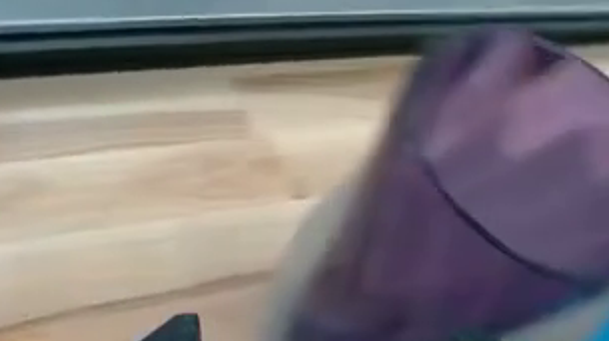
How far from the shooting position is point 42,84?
32.7cm

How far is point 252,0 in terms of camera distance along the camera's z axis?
5.712ft

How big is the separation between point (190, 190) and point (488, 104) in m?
0.16

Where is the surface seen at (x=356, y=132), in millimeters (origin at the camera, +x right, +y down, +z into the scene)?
(30, -22, 396)

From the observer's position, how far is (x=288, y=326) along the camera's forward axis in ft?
0.98

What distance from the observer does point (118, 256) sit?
0.29 m

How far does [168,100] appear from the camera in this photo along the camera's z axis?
35.2cm

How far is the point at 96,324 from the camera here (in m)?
0.27

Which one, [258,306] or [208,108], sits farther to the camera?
[208,108]

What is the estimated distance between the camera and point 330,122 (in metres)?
0.39

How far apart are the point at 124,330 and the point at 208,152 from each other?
110 millimetres

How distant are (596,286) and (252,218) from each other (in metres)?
0.18

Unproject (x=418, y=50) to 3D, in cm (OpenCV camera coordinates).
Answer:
(7.7, -8.1, 45.9)

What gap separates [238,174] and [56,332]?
12.6 centimetres

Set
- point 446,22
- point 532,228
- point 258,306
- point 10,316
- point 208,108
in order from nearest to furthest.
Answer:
point 532,228, point 10,316, point 258,306, point 208,108, point 446,22

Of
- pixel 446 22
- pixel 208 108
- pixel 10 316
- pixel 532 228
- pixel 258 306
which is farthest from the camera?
pixel 446 22

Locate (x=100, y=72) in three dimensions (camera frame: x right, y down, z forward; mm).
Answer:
(-109, -52, 345)

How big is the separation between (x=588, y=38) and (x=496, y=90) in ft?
1.25

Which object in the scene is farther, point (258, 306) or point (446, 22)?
point (446, 22)

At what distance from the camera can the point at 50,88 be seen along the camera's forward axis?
0.33 m

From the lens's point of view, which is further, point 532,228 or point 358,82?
point 358,82

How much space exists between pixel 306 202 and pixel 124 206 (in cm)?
9.8

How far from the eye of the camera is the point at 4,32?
0.32 metres
